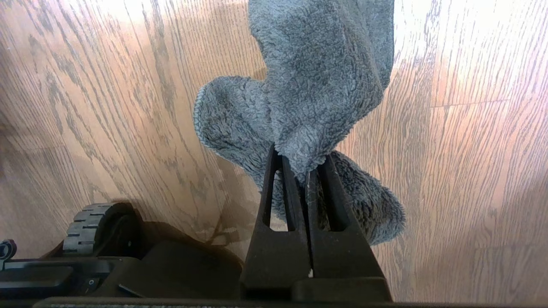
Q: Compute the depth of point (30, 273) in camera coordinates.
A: 35.6 cm
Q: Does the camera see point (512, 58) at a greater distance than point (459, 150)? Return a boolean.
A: false
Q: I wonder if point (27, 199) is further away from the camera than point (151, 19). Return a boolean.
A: true
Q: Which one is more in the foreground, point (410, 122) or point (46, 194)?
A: point (410, 122)
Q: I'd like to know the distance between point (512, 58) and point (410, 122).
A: 17.2 cm
